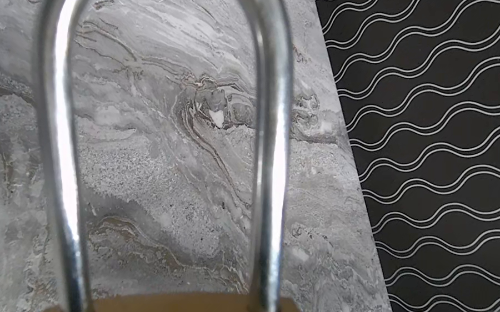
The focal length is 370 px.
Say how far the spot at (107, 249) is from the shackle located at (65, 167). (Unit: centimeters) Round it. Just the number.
21
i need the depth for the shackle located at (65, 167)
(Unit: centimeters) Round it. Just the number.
7
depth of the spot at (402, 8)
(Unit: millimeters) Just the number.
629
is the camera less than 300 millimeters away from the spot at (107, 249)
yes
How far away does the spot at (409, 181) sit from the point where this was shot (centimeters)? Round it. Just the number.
63
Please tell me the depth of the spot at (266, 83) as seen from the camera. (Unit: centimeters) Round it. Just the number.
7
